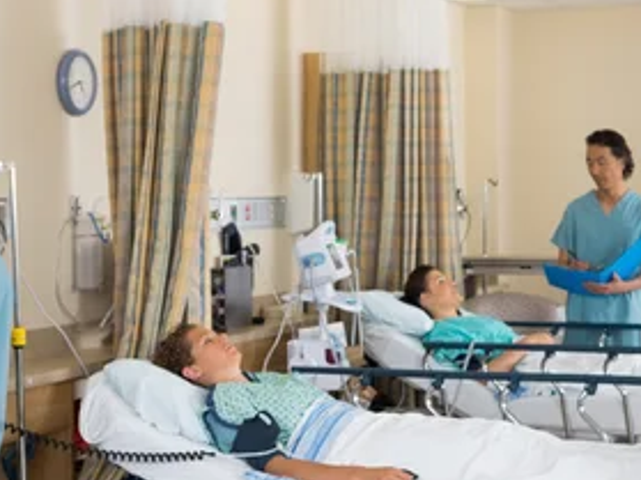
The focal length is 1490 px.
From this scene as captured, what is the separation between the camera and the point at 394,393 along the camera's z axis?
6.70 m

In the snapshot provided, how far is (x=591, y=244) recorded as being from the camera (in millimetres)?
6750

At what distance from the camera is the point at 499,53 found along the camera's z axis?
9551 mm

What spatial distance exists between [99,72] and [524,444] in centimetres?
238

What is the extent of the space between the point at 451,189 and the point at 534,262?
1.32m

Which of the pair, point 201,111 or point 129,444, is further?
point 201,111

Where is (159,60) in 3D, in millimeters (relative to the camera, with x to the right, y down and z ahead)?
(-547, -610, 5146)

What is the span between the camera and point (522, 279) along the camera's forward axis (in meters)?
9.63

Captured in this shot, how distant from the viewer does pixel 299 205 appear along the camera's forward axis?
6.81 m

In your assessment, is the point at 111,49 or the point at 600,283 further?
the point at 600,283

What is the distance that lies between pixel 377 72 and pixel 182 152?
1976 millimetres

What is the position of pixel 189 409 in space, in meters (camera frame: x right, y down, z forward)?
(-0.36, 0.47, 4.12)

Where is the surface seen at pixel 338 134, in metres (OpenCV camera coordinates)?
(0.09, -0.49, 6.99)

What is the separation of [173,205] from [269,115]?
1898 millimetres

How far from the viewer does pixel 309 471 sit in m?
3.87

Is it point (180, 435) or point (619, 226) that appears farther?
point (619, 226)

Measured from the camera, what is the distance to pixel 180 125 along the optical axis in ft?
16.8

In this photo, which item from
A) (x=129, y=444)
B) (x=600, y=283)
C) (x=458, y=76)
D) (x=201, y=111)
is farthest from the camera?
(x=458, y=76)

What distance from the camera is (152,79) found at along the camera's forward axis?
515cm

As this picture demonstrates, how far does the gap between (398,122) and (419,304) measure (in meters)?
0.89

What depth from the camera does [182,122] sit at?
5.13 meters

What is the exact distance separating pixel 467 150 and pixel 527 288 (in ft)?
3.18

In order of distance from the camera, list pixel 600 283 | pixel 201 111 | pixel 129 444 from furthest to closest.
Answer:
pixel 600 283 > pixel 201 111 > pixel 129 444
